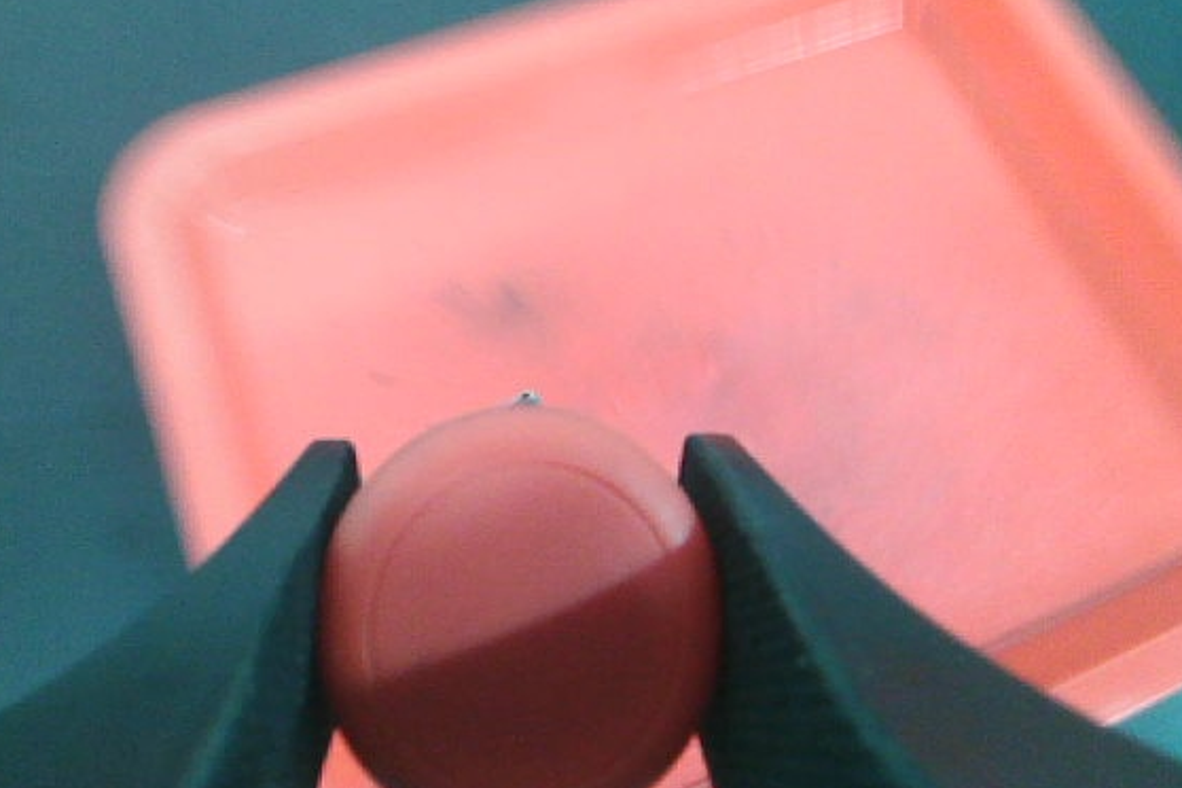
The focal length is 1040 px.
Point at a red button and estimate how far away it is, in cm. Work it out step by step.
Position in the image: (522, 604)
Edge pixels: (323, 603), (717, 603)
Span in the image = 717 - 323 = 394 px
True span ~ 3.4 cm
Distance = focal length * true span / span in the image = 1040 * 3.4 / 394 = 9.0 cm
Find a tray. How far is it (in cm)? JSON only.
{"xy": [142, 240], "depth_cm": 32.1}
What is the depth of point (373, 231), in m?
0.36
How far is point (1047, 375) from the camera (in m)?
0.34
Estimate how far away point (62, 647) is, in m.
0.30
